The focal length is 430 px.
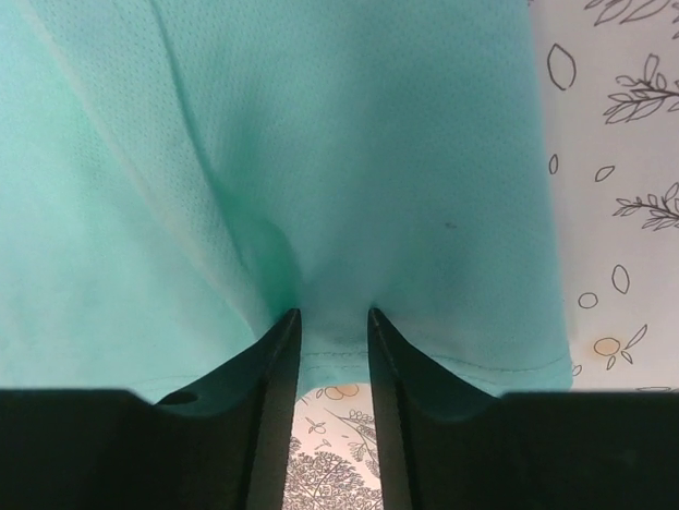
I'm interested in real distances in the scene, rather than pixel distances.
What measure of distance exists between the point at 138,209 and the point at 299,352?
71mm

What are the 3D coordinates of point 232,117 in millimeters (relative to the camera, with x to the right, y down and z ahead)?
(-30, -38, 118)

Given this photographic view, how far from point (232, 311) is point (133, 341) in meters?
0.058

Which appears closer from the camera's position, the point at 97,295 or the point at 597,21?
the point at 597,21

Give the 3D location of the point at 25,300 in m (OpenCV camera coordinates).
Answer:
(-0.136, 0.020, 0.183)

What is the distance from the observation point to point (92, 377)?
205 mm

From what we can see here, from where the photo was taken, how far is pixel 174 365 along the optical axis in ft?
0.622

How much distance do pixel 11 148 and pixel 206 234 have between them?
69 mm

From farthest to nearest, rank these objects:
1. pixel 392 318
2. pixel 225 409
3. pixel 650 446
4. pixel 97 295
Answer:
1. pixel 97 295
2. pixel 392 318
3. pixel 225 409
4. pixel 650 446

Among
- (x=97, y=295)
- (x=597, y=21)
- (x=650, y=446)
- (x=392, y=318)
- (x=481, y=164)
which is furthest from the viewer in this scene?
(x=97, y=295)

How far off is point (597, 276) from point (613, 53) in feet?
0.207

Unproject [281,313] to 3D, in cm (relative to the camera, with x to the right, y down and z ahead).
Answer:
(-2.1, 2.1, 15.6)

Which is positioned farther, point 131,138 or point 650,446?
point 131,138

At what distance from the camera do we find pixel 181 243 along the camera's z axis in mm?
146

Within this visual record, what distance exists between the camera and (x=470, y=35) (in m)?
0.096

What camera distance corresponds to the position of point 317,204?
0.129m

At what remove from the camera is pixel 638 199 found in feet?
0.370

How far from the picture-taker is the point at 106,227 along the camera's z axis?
5.90 inches

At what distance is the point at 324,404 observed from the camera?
189mm

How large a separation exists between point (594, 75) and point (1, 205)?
19.0 cm

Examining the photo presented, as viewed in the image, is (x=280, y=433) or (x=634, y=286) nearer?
(x=280, y=433)

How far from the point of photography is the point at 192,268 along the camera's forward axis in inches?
6.02

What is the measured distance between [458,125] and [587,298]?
0.231 ft
